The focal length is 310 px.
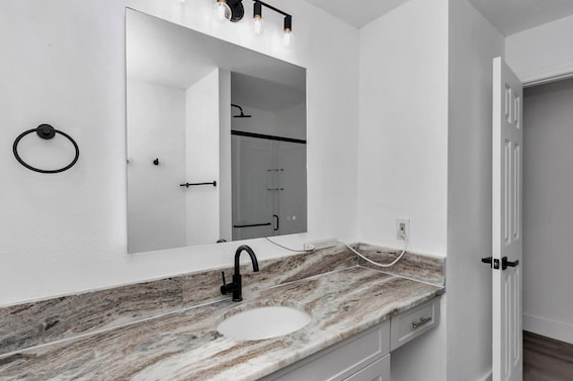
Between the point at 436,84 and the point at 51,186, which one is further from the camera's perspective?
the point at 436,84

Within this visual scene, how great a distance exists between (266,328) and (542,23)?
252 centimetres

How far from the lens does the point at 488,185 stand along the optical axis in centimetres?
198

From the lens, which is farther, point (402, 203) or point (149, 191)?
point (402, 203)

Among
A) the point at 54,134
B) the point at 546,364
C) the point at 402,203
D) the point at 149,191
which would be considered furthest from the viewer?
the point at 546,364

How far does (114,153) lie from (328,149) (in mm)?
1152

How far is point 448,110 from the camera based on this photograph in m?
1.62

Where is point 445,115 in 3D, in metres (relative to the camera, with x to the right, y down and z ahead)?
(0.83, -0.39, 1.63)

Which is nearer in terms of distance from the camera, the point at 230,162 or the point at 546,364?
the point at 230,162

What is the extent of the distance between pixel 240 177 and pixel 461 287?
1352 millimetres

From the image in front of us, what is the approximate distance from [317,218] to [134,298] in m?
1.03

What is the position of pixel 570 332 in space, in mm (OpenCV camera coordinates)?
(2340, 1178, 2551)

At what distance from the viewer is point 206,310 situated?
1.26 metres

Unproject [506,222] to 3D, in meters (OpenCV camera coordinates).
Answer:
(1.27, 0.19, 1.80)

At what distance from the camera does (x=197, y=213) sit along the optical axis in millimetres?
1372

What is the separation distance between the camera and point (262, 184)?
161 centimetres

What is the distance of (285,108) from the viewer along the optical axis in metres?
1.70

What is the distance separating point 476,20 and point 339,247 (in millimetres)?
1573

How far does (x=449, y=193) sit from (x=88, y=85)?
169cm

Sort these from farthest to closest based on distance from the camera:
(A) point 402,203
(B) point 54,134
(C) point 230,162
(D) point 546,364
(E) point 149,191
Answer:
(D) point 546,364, (A) point 402,203, (C) point 230,162, (E) point 149,191, (B) point 54,134

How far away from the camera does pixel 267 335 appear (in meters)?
1.31

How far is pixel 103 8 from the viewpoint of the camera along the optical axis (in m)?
1.13

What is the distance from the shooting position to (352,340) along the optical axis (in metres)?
1.13
